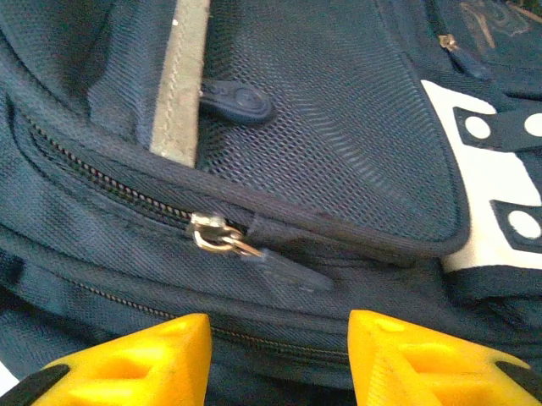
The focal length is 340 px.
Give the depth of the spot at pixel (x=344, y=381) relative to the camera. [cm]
10.8cm
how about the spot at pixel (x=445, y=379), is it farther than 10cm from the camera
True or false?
False
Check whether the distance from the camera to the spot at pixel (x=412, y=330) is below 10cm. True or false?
True
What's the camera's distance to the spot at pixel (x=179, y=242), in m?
0.096m
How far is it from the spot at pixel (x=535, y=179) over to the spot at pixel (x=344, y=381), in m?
0.147m
